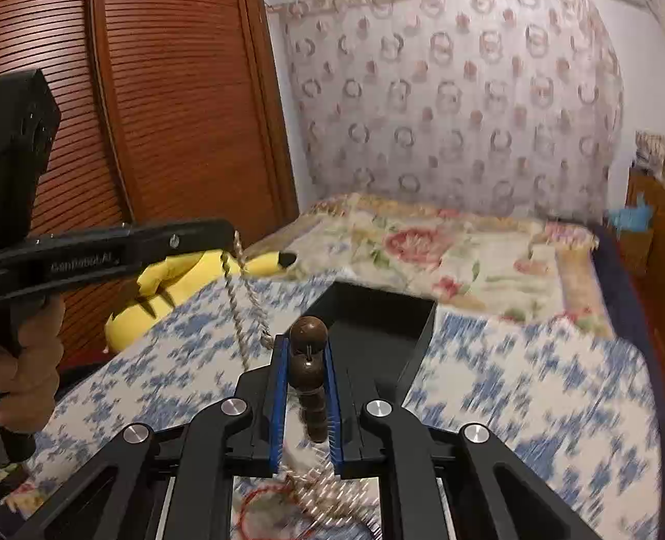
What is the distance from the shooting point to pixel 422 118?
5.985 ft

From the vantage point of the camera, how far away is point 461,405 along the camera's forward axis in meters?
0.271

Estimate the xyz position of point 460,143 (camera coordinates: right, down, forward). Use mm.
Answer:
(833, -800, 1800)

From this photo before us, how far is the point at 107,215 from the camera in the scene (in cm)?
75.4

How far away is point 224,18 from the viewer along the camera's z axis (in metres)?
0.929

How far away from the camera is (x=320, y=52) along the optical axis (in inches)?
72.64

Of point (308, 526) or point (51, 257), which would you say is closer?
point (51, 257)

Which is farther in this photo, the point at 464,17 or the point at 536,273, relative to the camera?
the point at 464,17

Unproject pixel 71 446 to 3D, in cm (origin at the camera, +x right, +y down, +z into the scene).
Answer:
(-30.0, 21.2, 23.3)

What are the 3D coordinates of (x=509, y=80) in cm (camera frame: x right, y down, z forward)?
(110.0, -112.8, 144.5)

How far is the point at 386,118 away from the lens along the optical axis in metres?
1.927

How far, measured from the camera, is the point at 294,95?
2098mm

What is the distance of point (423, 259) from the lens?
1.069 m

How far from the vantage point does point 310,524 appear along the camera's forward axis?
0.618 feet

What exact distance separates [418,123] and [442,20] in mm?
740

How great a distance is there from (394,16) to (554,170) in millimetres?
1395

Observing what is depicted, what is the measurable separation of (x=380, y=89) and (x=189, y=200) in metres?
1.513

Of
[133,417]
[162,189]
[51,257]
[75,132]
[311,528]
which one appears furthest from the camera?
[162,189]

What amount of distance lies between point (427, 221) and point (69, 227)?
1.327m

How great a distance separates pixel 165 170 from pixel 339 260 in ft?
2.168

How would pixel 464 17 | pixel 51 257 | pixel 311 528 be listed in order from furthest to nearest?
pixel 464 17 > pixel 311 528 > pixel 51 257

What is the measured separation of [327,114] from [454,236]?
4.632 ft
